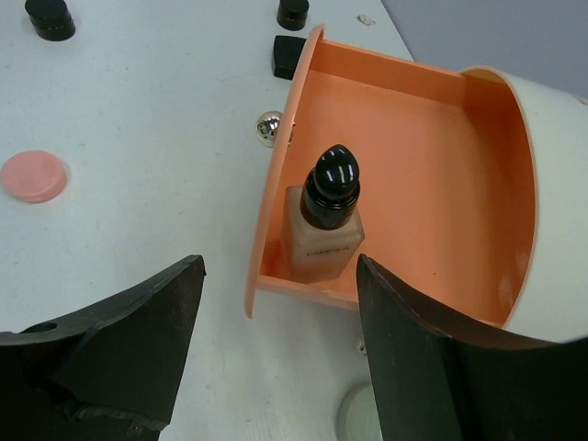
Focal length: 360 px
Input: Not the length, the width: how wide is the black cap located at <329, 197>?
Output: 2.2cm
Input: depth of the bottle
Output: 15.9cm
